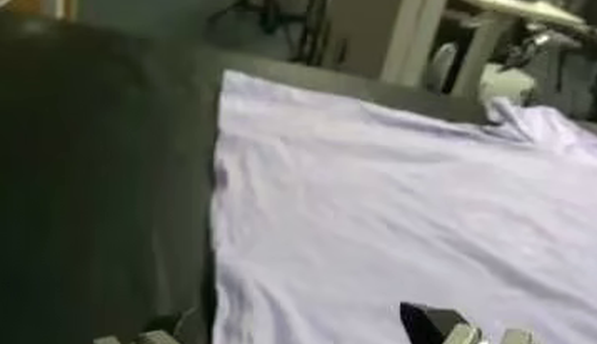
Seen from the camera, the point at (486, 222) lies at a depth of 0.47m.
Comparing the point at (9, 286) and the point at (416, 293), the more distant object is the point at (416, 293).
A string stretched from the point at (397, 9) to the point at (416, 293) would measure 1.14m.
